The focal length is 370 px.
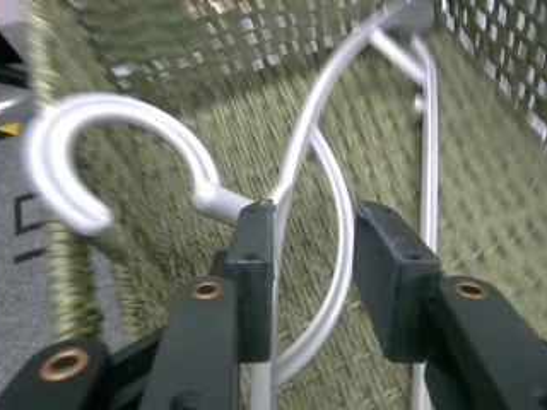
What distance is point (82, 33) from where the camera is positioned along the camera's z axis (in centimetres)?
20.3

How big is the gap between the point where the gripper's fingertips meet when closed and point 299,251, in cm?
10.4

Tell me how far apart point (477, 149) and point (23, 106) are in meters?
1.27

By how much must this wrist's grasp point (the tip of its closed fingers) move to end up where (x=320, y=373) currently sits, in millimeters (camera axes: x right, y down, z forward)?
(11, 79, 75)

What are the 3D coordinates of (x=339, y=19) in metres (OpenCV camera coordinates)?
(0.048, -0.134, 0.266)

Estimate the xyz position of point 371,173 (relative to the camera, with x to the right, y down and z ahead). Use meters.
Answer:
(0.062, -0.020, 0.230)

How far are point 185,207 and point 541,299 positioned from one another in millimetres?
206

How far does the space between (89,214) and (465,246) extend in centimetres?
18.9

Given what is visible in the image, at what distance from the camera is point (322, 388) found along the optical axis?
185 millimetres

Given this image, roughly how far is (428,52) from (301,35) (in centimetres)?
8.9

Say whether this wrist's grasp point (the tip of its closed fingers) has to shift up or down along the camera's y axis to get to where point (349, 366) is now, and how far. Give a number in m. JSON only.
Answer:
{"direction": "down", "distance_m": 0.075}

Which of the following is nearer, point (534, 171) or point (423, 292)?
point (423, 292)

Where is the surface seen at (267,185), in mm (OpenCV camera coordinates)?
(-3, -12, 234)

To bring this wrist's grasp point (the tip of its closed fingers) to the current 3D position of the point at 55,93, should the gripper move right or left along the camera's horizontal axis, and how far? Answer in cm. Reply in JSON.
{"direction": "left", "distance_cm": 9.2}

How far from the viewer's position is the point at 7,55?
1043 mm

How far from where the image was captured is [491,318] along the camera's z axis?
6.0cm

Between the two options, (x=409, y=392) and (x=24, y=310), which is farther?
(x=24, y=310)

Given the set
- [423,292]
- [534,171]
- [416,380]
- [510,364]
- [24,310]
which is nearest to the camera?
[510,364]

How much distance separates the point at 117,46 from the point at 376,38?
163mm

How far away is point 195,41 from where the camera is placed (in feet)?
0.79

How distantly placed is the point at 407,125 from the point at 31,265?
2.963 feet

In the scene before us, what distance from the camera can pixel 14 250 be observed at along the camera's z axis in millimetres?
875

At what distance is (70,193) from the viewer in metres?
0.11

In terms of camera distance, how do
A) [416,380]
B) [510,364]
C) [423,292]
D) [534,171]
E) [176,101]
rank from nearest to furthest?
[510,364], [423,292], [416,380], [534,171], [176,101]

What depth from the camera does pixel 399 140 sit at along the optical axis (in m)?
0.24

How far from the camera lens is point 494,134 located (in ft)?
0.76

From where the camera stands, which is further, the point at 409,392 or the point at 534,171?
the point at 534,171
